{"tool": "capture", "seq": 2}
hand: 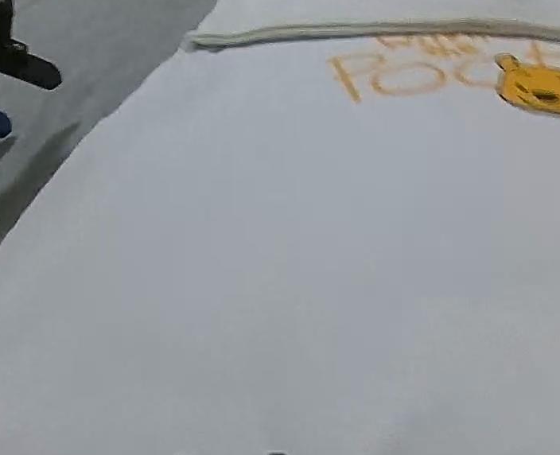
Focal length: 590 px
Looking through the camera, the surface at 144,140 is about 293 mm away.
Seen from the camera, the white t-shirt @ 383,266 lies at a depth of 197 mm.
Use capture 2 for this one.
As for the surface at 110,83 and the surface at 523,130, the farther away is the surface at 110,83.
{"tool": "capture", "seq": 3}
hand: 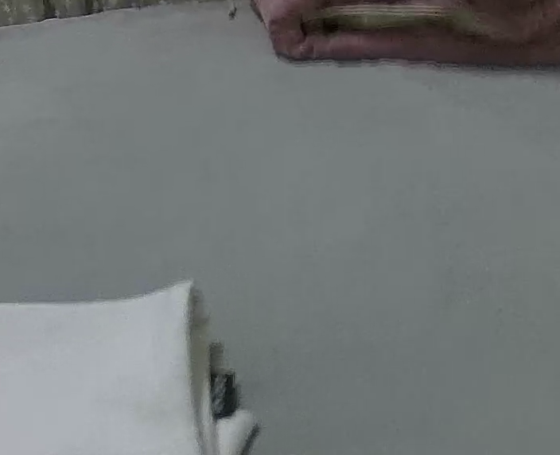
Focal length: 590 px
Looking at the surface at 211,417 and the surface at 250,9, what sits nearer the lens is the surface at 211,417.
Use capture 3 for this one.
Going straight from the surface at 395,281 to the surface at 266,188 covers 121 mm.
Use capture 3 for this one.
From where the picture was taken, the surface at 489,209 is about 343 mm away.
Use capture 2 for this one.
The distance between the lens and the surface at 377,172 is 235 mm.
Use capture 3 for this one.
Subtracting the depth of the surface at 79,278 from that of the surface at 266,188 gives 86 mm.
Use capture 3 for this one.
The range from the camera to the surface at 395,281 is 275 mm.
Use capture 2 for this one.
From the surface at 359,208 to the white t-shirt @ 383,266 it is 32 mm.
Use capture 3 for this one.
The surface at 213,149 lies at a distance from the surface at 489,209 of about 199 mm.
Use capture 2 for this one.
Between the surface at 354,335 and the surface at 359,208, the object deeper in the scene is the surface at 359,208.
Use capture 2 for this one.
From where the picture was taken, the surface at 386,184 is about 228 mm away.
